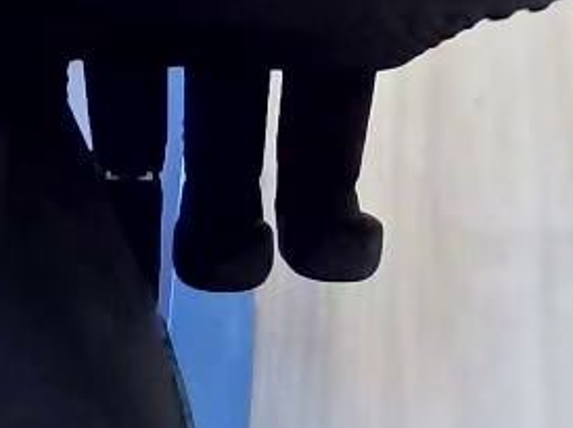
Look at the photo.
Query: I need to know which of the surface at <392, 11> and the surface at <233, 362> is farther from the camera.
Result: The surface at <233, 362> is farther.
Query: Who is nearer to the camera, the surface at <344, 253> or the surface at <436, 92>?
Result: It's the surface at <344, 253>.
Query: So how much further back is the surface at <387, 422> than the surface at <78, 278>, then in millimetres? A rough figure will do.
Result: Looks like 118mm.
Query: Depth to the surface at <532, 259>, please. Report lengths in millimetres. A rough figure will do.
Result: Maybe 151mm.
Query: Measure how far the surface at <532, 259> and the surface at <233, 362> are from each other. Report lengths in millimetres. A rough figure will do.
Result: ~108mm
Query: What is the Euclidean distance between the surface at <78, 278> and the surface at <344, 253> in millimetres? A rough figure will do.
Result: I'd say 68mm.
